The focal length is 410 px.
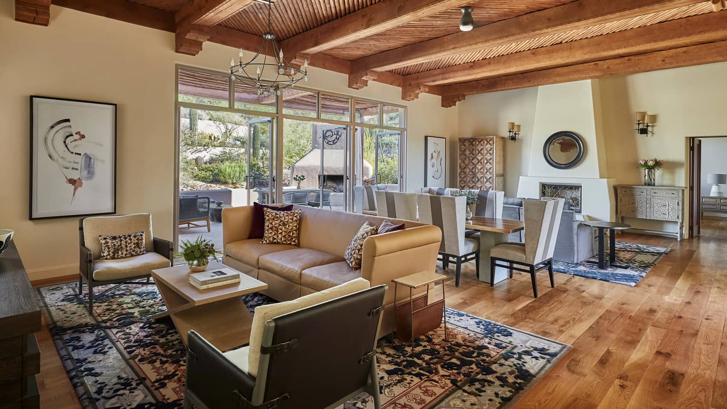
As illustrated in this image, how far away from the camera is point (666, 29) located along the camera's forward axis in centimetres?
520

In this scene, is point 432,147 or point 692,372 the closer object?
point 692,372

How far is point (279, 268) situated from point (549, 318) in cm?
245

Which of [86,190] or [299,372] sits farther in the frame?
[86,190]

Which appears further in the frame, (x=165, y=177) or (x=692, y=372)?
(x=165, y=177)

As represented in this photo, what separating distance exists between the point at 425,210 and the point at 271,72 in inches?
131

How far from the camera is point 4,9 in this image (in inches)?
163

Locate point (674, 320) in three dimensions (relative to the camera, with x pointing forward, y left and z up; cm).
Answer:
(360, -272, -101)

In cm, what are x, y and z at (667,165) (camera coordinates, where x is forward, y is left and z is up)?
(775, -573, 73)

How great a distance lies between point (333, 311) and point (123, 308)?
9.69 ft

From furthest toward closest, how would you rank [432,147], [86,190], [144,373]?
[432,147]
[86,190]
[144,373]

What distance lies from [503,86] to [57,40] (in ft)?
23.8

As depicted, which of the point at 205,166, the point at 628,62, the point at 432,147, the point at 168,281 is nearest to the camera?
the point at 168,281

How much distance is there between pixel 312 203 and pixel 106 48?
367 centimetres

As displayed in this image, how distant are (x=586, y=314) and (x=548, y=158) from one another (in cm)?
539

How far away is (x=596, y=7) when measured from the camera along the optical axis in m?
4.41

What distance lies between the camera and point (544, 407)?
2266 mm

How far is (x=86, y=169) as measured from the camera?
15.2 ft

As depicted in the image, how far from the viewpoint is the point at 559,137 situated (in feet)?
27.4

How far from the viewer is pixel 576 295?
4.30 meters

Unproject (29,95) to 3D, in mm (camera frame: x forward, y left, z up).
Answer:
(4281, 3482, 1138)

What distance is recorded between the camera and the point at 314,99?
6.88m

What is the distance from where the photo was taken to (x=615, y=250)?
639 centimetres
